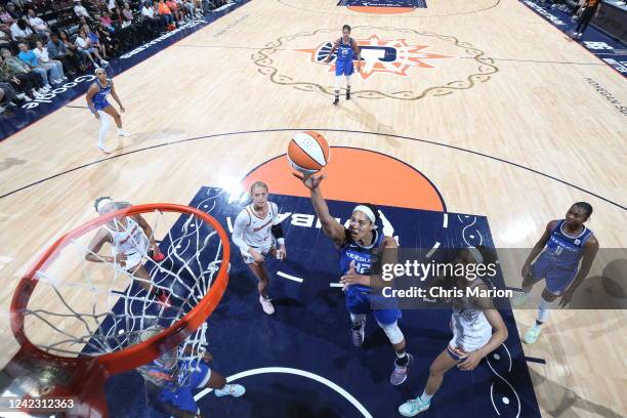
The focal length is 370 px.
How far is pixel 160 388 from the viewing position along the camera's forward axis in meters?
2.73

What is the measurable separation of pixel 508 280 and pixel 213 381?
143 inches

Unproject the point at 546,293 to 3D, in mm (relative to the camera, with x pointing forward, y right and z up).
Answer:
(3723, 2346, -851)

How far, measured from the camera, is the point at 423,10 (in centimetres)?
1647

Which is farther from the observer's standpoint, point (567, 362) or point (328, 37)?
point (328, 37)

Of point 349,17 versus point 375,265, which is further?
point 349,17

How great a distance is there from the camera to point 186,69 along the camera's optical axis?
1082cm

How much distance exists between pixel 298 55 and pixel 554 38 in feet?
30.3

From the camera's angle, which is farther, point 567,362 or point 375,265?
point 567,362

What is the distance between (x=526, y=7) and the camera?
1702 centimetres

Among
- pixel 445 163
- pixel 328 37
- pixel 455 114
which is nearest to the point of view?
pixel 445 163

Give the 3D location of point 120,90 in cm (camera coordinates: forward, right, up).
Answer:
(956, -499, 306)

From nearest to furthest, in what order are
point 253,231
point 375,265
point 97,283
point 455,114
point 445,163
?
point 375,265 → point 253,231 → point 97,283 → point 445,163 → point 455,114

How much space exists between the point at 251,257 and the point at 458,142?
531 centimetres

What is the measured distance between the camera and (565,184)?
614 cm

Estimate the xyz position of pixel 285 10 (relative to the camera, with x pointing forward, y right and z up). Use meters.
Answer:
(16.97, -1.29, 9.09)

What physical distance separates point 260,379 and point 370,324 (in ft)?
4.24

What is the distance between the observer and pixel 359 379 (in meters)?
3.58

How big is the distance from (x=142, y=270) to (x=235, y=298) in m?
1.07

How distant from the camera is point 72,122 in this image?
322 inches

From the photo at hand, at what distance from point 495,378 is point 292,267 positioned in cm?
249

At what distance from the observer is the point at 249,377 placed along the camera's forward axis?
11.8 feet

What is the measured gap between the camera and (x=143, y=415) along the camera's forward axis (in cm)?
334
